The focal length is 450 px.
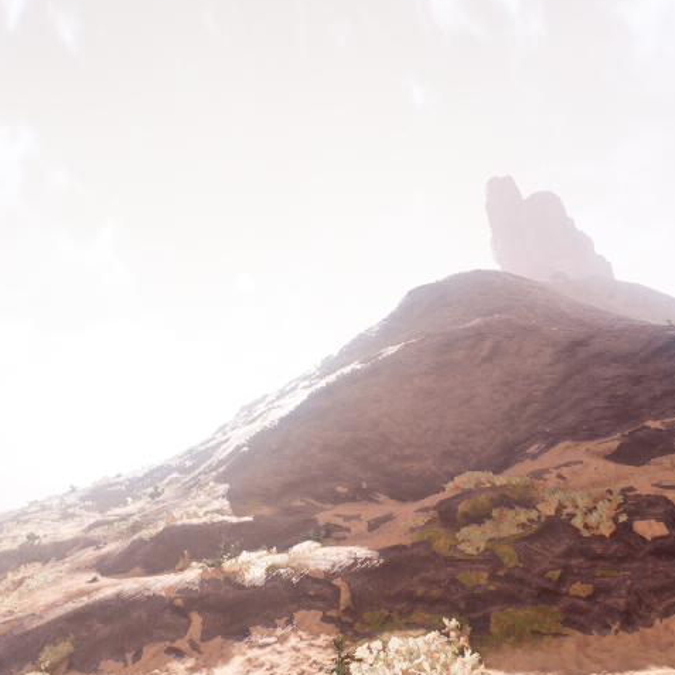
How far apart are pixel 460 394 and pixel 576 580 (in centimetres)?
1106

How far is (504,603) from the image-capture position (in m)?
6.88

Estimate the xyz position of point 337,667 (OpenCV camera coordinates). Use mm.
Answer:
(1, 4631, 6038)

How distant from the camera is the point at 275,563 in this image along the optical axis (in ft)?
31.4

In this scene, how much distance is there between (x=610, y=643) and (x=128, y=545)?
44.5 ft

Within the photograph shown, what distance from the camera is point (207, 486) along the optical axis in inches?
713

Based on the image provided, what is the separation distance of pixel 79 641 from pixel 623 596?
10370mm

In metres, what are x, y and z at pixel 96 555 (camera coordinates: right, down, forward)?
(-8.17, 7.48, 14.87)

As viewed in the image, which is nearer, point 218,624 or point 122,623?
point 218,624

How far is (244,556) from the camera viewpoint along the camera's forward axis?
10048 millimetres

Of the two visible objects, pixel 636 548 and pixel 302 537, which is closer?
pixel 636 548

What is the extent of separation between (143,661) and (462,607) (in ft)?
19.0

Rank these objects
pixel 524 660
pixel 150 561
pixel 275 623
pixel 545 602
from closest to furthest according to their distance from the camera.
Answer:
1. pixel 524 660
2. pixel 545 602
3. pixel 275 623
4. pixel 150 561

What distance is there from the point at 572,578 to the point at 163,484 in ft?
83.5

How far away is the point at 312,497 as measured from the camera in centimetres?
1405

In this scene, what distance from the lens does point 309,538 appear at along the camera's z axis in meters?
11.7

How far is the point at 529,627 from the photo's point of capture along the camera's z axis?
6346mm

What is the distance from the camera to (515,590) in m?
7.08

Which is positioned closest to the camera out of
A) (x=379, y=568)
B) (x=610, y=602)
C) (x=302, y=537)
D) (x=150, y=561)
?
(x=610, y=602)

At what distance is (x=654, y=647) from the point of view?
17.7 feet

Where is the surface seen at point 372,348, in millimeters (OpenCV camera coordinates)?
(2655, 1052, 33992)

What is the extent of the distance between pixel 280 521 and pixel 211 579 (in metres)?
3.38
